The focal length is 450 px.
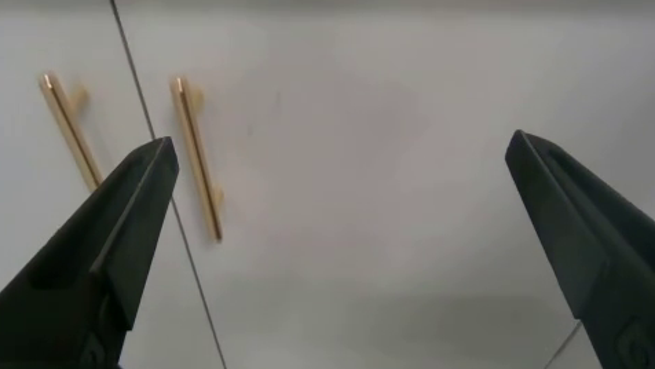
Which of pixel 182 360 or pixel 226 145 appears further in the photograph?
pixel 182 360

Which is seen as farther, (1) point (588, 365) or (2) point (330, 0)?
(1) point (588, 365)

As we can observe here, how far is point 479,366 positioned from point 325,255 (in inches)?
12.76

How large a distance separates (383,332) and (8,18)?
451 mm

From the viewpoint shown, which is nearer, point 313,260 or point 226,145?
point 226,145

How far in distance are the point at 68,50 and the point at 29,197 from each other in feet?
0.507

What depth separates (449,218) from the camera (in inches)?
14.10

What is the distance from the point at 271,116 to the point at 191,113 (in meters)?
0.050

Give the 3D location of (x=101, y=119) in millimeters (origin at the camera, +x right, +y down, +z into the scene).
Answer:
(-149, -43, 283)

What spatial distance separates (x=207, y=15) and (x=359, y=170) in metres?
0.147

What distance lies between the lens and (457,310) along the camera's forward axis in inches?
18.62

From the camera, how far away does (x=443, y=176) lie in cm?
32.4

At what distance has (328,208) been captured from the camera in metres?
0.349

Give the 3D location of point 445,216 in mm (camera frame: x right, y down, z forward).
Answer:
(93, 25, 358)

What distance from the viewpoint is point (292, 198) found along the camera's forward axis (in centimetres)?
34.1

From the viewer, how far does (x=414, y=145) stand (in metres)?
0.302

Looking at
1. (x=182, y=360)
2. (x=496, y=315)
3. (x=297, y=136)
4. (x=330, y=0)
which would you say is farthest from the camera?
(x=182, y=360)

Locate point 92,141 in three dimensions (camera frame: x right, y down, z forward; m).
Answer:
(-0.161, -0.030, 0.297)

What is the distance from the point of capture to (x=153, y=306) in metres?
0.470

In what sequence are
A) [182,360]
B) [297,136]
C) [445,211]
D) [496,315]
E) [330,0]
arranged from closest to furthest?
[330,0] → [297,136] → [445,211] → [496,315] → [182,360]

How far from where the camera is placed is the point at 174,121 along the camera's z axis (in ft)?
0.934

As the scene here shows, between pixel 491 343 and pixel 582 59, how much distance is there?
381mm

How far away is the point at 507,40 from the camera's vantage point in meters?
0.245
